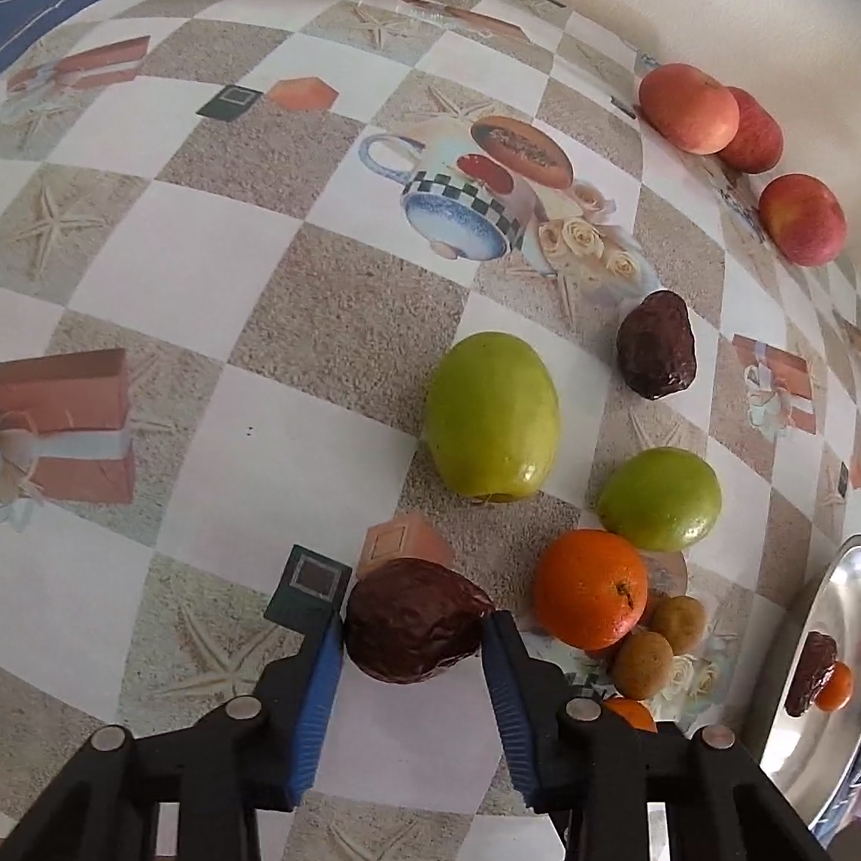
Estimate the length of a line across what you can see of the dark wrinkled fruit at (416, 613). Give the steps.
Actual size ≈ 3.4 cm
Edges: (390, 681), (436, 564)
Apparent size = √((436 − 390)² + (681 − 564)²) = 126 px
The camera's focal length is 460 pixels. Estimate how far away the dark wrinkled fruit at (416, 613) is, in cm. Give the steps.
Depth = focal length × actual size / apparent size = 460 × 3.4 / 126 = 12.4 cm
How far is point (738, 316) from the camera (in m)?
0.191
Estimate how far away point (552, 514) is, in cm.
15.5
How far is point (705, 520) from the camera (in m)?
0.136
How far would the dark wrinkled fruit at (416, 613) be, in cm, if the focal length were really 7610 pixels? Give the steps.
Depth = focal length × actual size / apparent size = 7610 × 3.4 / 126 = 205.3 cm
